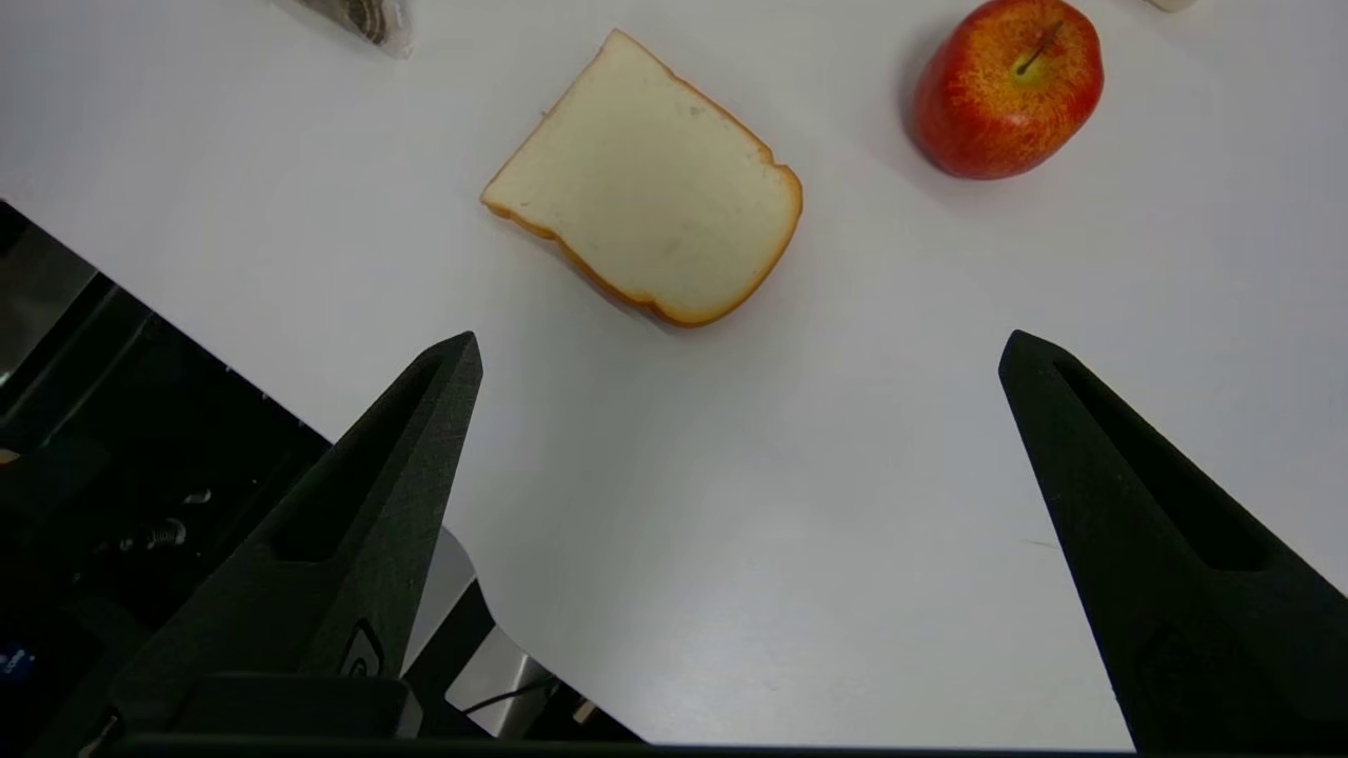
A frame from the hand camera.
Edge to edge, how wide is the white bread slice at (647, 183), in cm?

approx. 13.2 cm

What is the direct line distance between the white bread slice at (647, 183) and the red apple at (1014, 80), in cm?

approx. 17.0 cm

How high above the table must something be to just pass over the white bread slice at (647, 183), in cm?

approx. 2.2 cm

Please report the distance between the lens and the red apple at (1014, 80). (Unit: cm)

approx. 29.8 cm

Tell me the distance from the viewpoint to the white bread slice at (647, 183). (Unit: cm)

approx. 33.1 cm

